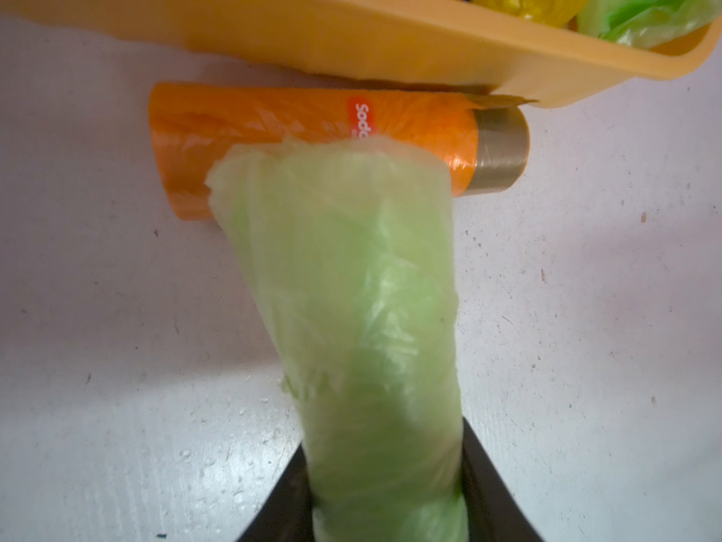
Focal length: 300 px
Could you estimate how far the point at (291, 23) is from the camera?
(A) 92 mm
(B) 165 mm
A
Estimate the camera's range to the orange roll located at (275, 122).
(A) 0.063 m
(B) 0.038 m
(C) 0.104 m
C
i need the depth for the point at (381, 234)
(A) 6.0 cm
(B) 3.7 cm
A
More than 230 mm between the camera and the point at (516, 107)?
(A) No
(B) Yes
A
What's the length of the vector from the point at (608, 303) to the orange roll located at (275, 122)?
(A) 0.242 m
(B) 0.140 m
A
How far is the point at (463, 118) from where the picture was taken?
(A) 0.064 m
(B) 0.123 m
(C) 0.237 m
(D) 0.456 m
B
